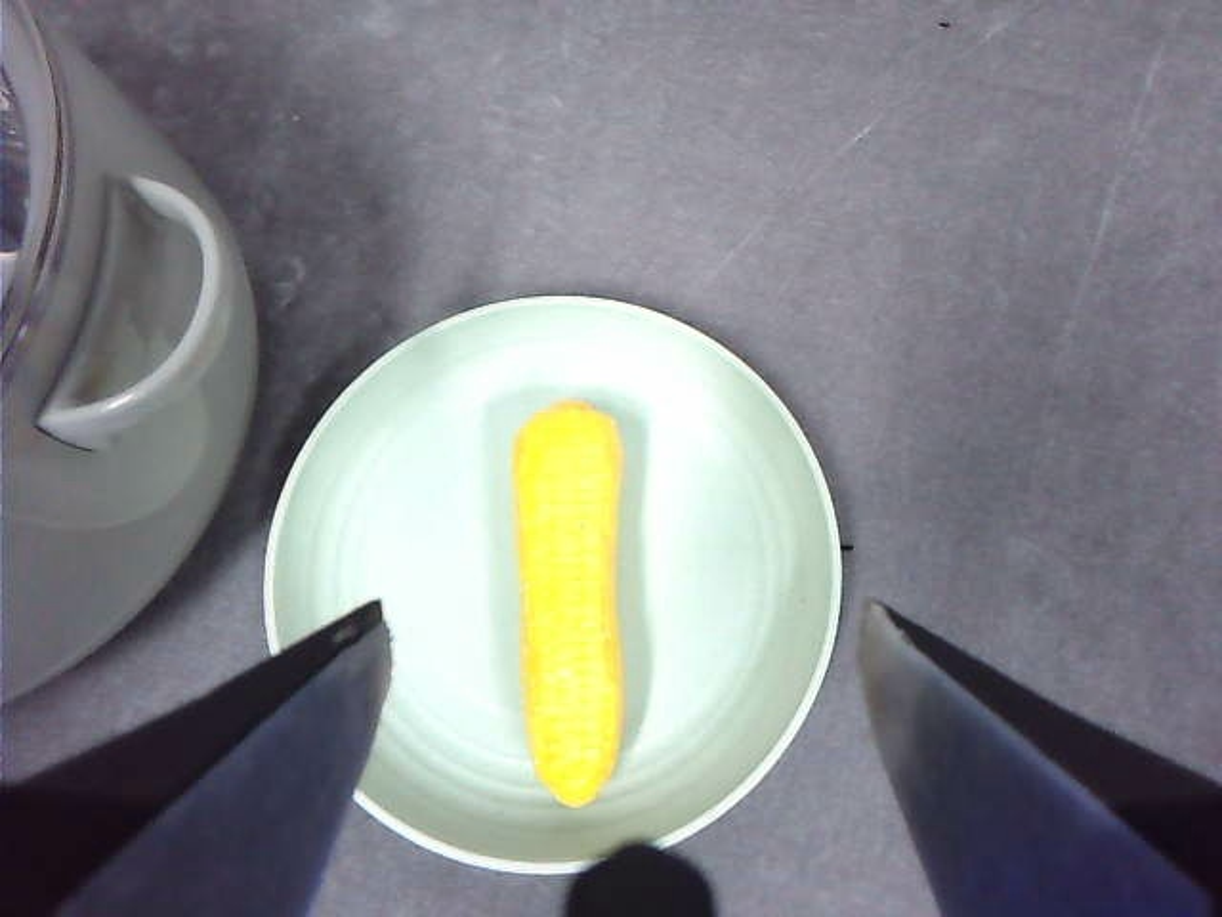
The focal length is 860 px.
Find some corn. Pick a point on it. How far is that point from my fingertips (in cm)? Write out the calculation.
Where the fingertips would meet: at (625, 622), depth ≈ 13.4 cm
Corn: at (569, 598), depth ≈ 28.6 cm
Ahead = object depth - fingertip depth = 28.6 - 13.4 = 15.2 cm
Right of the fingertips ≈ -1.9 cm
Down from the fingertips ≈ 2.2 cm
Total distance = √(ahead² + right² + down²) = √(15.2² + (-1.9)² + 2.2²) = 15.5 cm
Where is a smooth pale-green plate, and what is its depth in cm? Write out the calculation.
Pixel: (745, 480)
Edge pixels: (421, 333), (699, 828)
Apparent size = √((699 - 421)² + (828 - 333)²) = 568 px
Physical size ≈ 20.2 cm
Distance from the camera = focal length · physical size / apparent size = 860 · 20.2 / 568 = 30.6 cm
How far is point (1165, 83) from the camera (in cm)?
38.4
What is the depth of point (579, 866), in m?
0.279
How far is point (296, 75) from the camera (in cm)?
39.2
